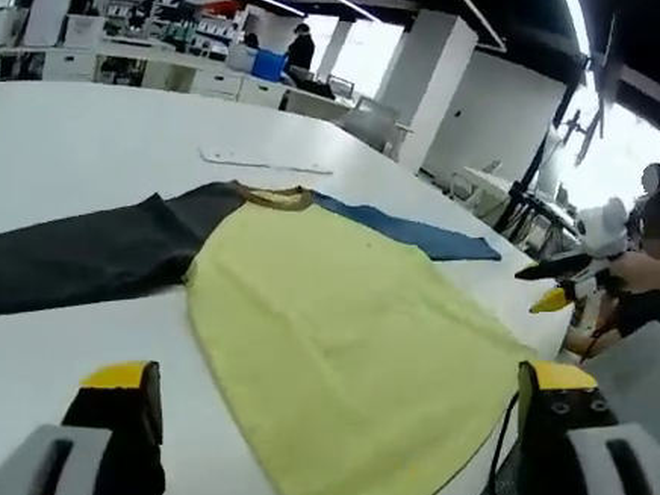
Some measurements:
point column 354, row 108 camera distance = 2.94 m.
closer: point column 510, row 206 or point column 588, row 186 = Point column 510, row 206.
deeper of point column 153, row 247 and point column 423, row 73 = Point column 423, row 73.
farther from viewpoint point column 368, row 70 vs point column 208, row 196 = Point column 368, row 70.
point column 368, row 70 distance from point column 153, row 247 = 5.86 m.
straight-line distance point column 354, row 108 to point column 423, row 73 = 1.71 m.
